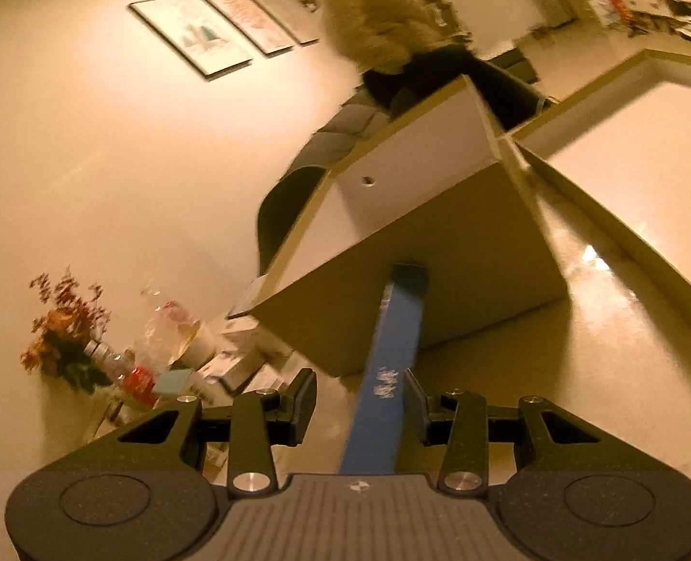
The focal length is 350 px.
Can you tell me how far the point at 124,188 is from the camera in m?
0.974

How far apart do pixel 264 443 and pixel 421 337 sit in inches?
9.05

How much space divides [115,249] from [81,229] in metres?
0.127

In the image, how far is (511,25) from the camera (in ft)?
10.385

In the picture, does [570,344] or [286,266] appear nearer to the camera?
[570,344]

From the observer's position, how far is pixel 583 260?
0.235 meters

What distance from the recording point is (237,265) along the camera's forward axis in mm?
1229

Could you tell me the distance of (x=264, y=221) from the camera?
1.204m

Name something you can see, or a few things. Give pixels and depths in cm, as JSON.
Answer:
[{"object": "box", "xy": [394, 364], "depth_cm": 15.7}]

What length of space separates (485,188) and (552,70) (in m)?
3.152

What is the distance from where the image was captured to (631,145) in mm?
253

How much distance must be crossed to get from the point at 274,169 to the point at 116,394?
1.205m

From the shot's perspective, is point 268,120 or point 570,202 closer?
point 570,202

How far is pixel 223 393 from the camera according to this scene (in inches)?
17.00

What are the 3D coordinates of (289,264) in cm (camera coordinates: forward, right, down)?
(38.1, -5.9, -1.7)

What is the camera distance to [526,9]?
2.978 m

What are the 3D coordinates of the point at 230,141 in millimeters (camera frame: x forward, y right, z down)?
(1436, -503, -607)
